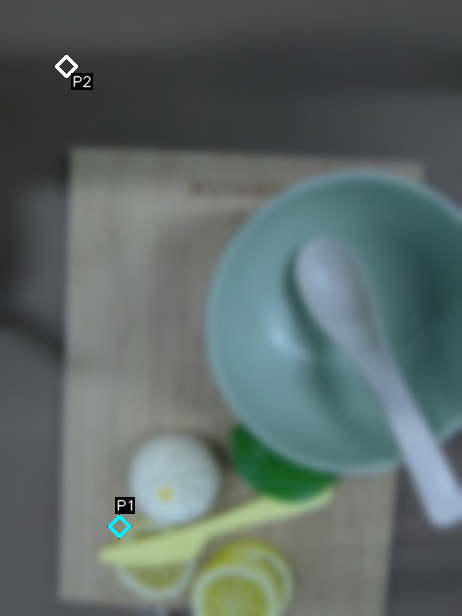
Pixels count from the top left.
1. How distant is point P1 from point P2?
Roughly 331 mm.
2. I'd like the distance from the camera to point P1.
Roughly 322 mm.
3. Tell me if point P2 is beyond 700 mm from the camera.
No.
